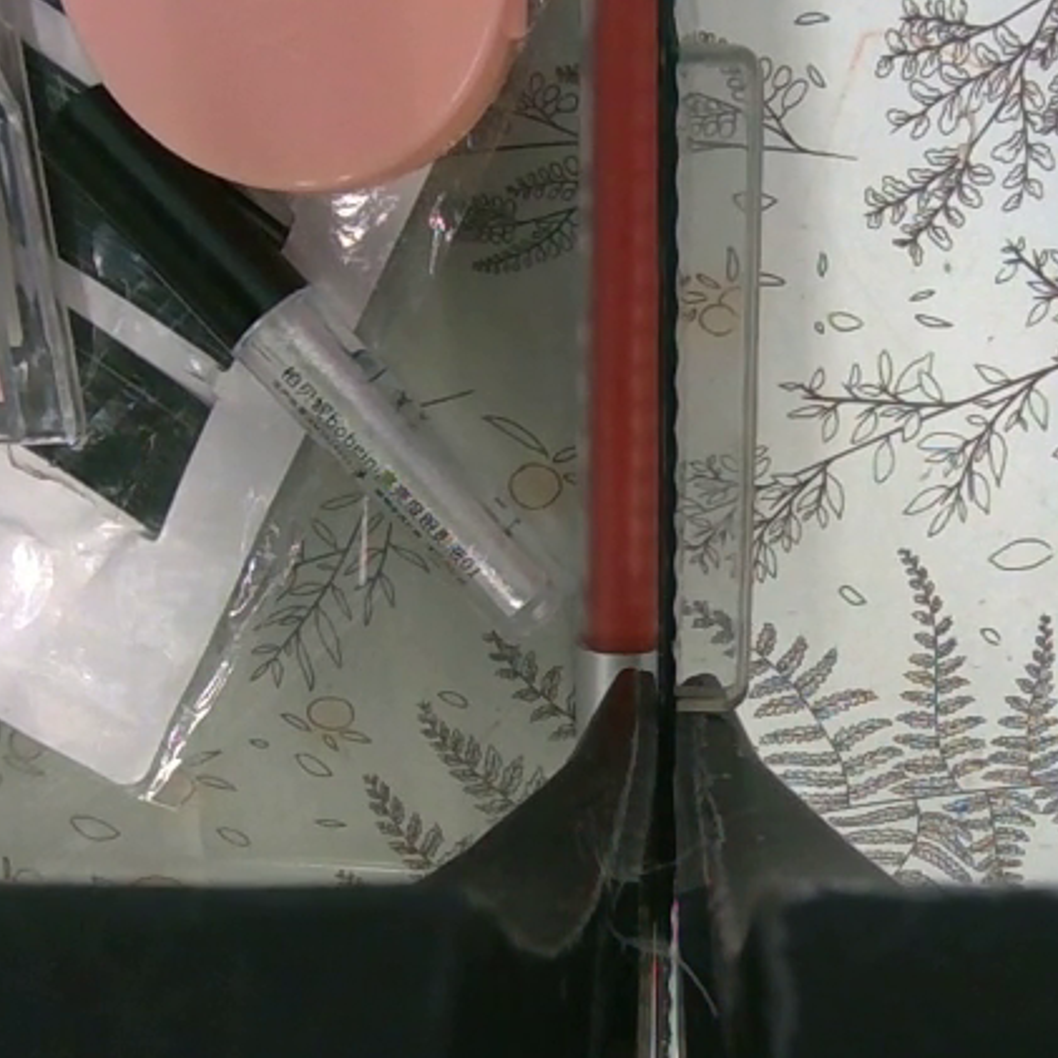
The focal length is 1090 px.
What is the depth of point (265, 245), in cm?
14.3
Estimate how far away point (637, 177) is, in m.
0.13
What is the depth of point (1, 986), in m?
0.03
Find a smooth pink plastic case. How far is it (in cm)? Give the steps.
Position in the image: (305, 61)
Edge pixels: (99, 69), (506, 69)
Size in the image = 506 - 99 = 407 px
Actual size ≈ 4.6 cm
Depth = focal length · actual size / size in the image = 1090 · 4.6 / 407 = 12.3 cm
